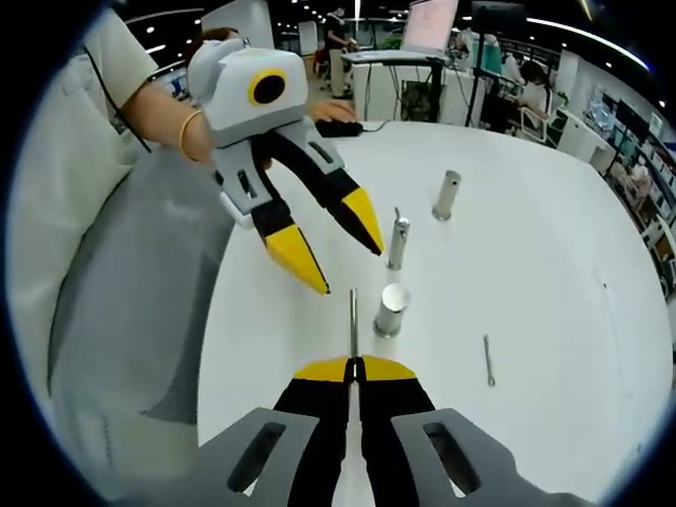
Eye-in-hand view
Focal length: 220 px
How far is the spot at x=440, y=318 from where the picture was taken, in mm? Approx. 194 millimetres
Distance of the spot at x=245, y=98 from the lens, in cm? Approx. 10.1 centimetres
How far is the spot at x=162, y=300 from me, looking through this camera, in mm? Approx. 187 millimetres
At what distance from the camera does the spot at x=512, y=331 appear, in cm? Approx. 17.6 centimetres
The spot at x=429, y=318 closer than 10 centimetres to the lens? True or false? False
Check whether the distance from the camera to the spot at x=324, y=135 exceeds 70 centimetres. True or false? False
